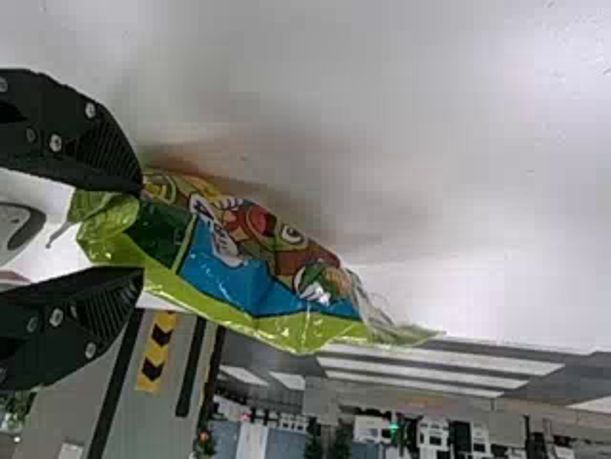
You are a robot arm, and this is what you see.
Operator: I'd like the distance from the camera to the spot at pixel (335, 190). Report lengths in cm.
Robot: Its depth is about 29.6cm.
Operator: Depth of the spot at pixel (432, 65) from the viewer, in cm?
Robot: Estimated at 19.5cm.
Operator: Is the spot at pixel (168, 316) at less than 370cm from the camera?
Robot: Yes
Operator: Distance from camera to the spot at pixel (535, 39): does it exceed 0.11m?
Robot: Yes
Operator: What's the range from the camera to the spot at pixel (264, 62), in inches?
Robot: Looks like 8.1in.
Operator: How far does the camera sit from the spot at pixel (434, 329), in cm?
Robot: Depth: 54.7cm.
